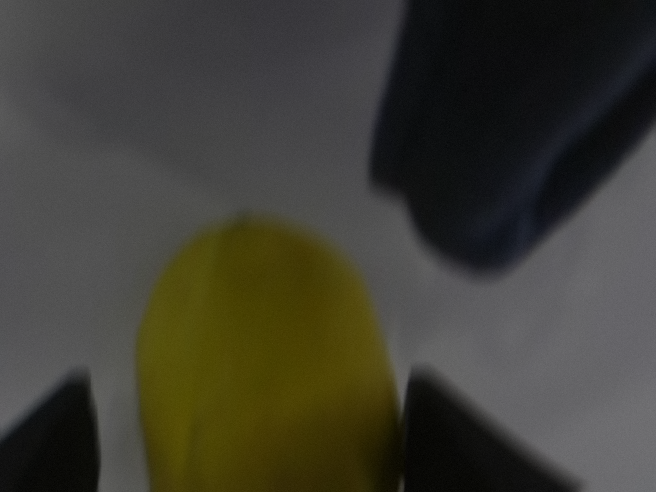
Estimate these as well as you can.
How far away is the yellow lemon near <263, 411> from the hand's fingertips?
roughly 2.0 centimetres

